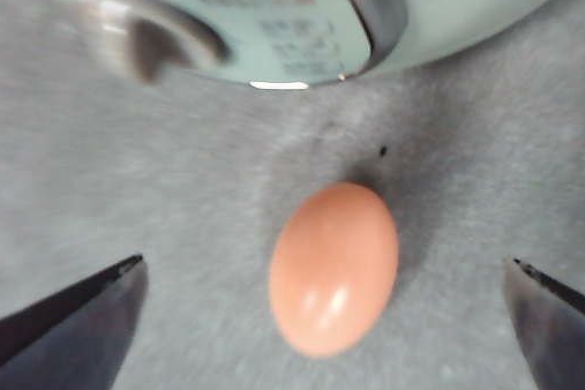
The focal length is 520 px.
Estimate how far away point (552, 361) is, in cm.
11.3
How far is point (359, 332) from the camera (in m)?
0.172
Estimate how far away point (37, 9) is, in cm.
23.8
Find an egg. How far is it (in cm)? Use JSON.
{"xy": [332, 265], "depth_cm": 16.8}
